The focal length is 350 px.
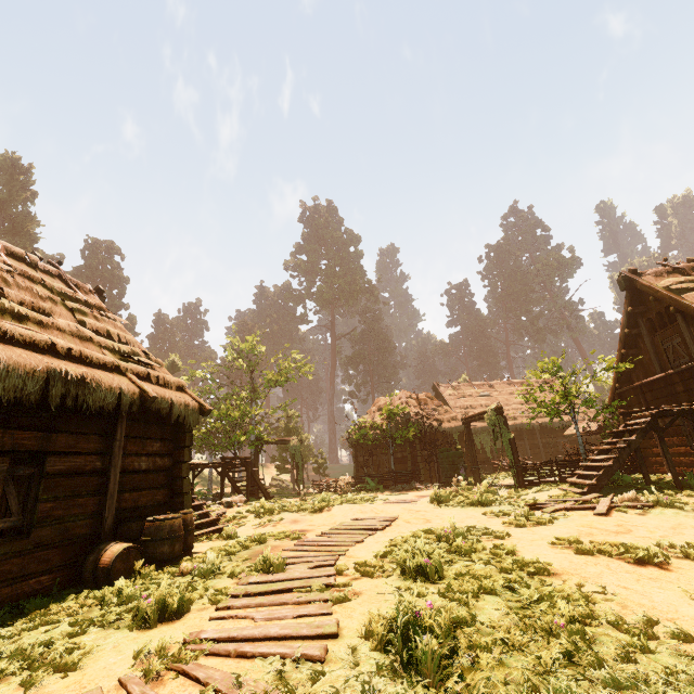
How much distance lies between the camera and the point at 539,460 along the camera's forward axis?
88.7ft

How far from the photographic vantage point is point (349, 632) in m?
3.48

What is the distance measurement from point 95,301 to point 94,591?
26.8 ft

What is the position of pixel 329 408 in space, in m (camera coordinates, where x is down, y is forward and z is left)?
(11.01, 62.38, 3.22)

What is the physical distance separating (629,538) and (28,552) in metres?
10.2

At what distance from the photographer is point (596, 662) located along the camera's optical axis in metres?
2.95

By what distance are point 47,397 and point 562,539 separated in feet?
31.0

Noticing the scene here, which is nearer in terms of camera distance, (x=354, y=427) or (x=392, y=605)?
(x=392, y=605)

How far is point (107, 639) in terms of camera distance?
380cm

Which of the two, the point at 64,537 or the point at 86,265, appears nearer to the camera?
the point at 64,537

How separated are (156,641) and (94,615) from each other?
142cm

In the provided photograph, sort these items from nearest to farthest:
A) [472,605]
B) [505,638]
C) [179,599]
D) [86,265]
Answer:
1. [505,638]
2. [472,605]
3. [179,599]
4. [86,265]

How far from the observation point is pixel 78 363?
6711 millimetres

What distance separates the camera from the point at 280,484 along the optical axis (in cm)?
3538

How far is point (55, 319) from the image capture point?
743 centimetres

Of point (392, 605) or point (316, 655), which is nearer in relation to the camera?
point (316, 655)

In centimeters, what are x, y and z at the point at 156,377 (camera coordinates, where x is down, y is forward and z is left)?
(79, 886, 486)

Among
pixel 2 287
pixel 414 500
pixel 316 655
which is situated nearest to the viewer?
pixel 316 655

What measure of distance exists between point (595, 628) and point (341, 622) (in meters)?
2.56

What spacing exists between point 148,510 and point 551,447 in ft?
94.3

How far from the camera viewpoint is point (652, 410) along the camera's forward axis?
11.5 m

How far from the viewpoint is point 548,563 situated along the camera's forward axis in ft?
16.9

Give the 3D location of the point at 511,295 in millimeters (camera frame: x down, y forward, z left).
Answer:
(-10187, 68625, -32490)
